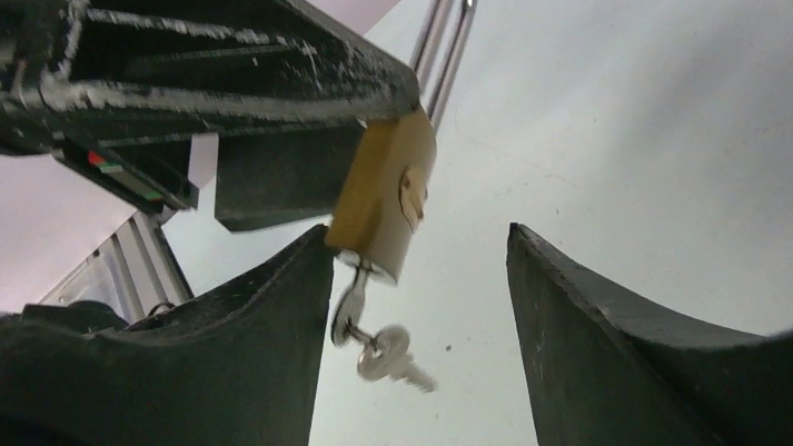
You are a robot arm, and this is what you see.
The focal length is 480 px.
How far is the padlock @ (379, 207) from my fingertips? Answer in centimeters.
3.7
